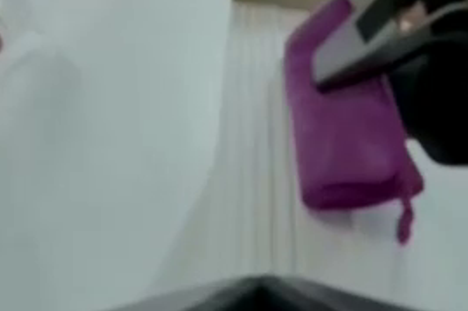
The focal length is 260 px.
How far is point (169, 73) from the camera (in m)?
0.841
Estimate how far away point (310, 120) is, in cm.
16.1
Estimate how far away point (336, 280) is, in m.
0.147
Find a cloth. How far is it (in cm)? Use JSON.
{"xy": [343, 129], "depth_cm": 14.3}
